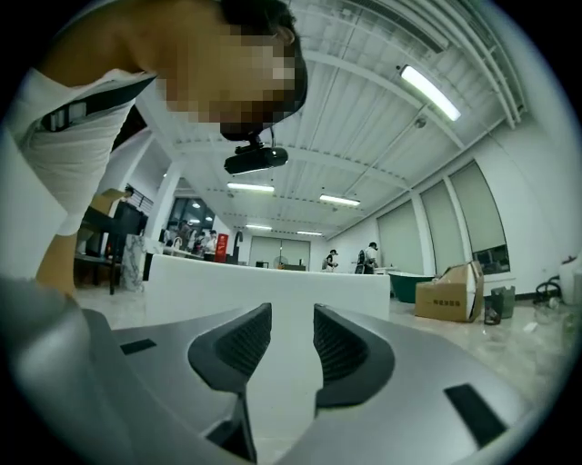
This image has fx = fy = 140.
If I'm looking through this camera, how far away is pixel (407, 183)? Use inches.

110.7 in

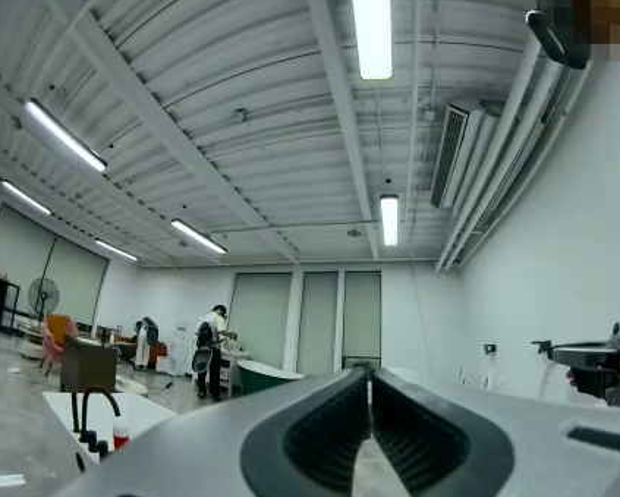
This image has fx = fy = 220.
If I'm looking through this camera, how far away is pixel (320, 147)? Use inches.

83.2 in

